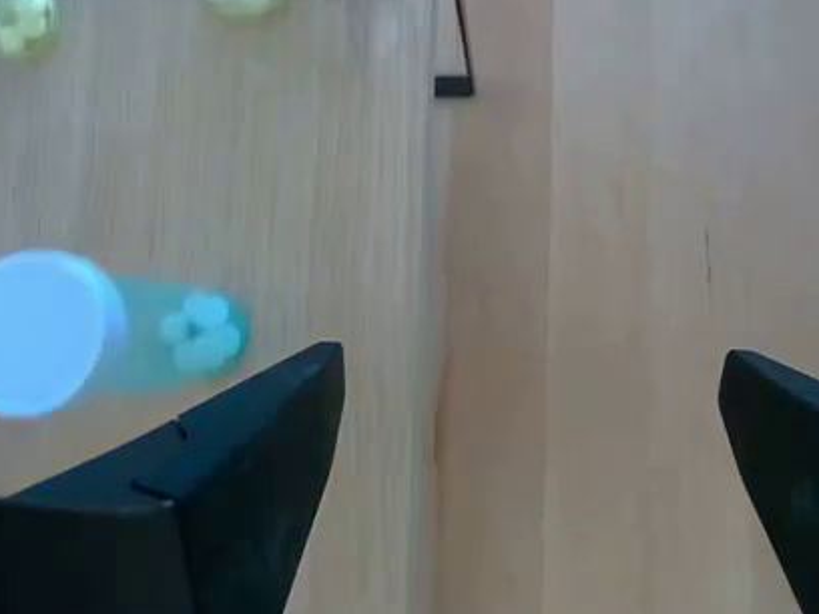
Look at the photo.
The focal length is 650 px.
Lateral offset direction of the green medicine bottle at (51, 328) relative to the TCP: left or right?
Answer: left
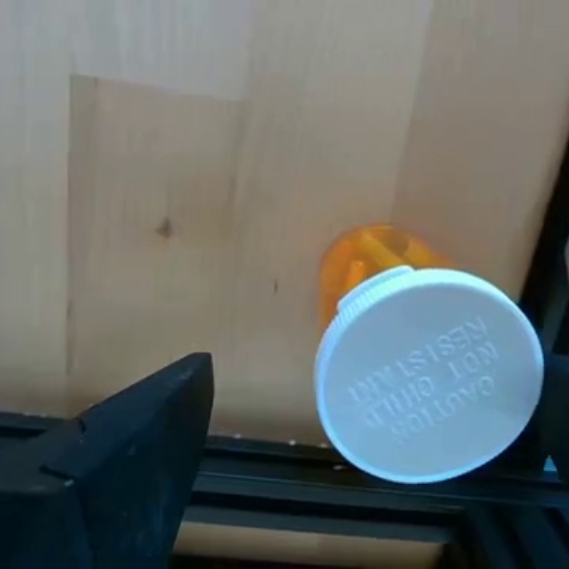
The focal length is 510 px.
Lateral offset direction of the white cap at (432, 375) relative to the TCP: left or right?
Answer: right
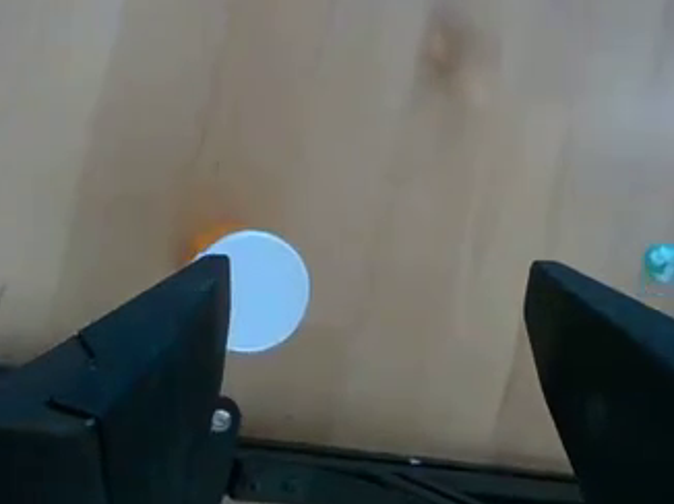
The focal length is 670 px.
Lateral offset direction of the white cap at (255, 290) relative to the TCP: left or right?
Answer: left
